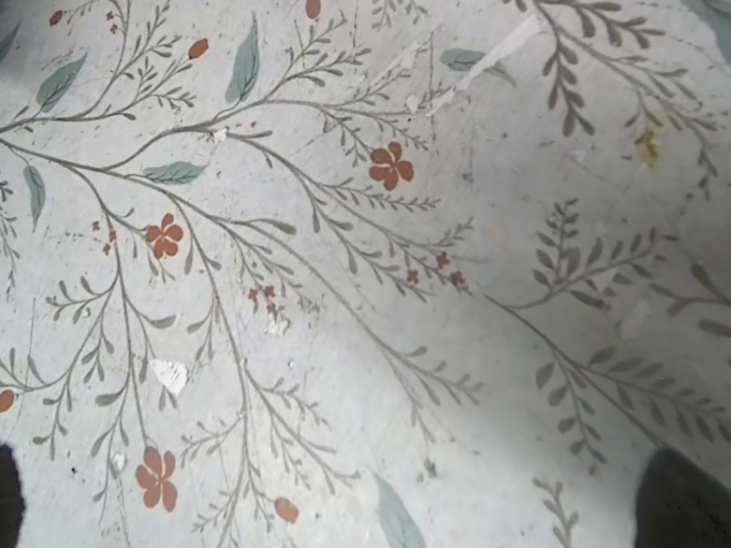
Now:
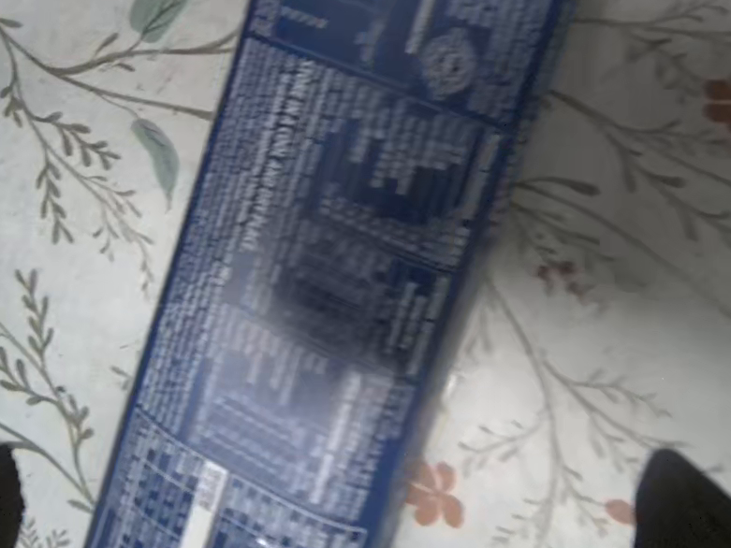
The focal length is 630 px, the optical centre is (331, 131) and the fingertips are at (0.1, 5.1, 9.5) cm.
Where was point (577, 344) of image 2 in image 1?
[269, 355]
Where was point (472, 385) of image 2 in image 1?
[196, 384]
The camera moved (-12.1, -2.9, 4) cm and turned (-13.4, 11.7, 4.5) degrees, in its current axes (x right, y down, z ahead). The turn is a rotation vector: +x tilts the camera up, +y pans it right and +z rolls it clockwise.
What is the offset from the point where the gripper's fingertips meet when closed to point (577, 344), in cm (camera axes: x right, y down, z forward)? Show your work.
Same point in image 1: (269, 355)
Lens distortion: small
Without the rotation = (269, 355) rotated by (13.4, -11.7, -4.5) degrees = (153, 213)
Shift in x = 153 − 577 = -424 px
Pixels from centre = 153 − 331 = -178 px
Depth = (focal length × move right − pixels from centre × move ahead) / shift = (630 × (-12.1) − (-178) × 4) / (-424) = (-7623 − (-712)) / (-424) = -6911 / (-424) = 16.3 cm
Right of the camera ≈ 6.4 cm
Down from the camera ≈ 5.2 cm
Offset = (right, down, depth) − fingertips = (6.4, 5.2, 16.3) − (0.1, 5.1, 9.5) = (6.3, 0.1, 6.8) cm
If I closed now, would that point be between the fingertips? no
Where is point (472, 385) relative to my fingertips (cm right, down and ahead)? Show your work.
Same point in image 1: (196, 384)
Lens distortion: small
Without the rotation = (196, 384) rotated by (13.4, -11.7, -4.5) degrees = (82, 249)
Shift in x = 82 − 472 = -390 px
Pixels from centre = 82 − 331 = -249 px
Depth = (focal length × move right − pixels from centre × move ahead) / shift = (630 × (-12.1) − (-249) × 4) / (-390) = (-7623 − (-996)) / (-390) = -6627 / (-390) = 17.0 cm
Right of the camera ≈ 3.8 cm
Down from the camera ≈ 6.4 cm
Offset = (right, down, depth) − fingertips = (3.8, 6.4, 17.0) − (0.1, 5.1, 9.5) = (3.7, 1.3, 7.5) cm
If I closed now, would that point be between the fingertips? no
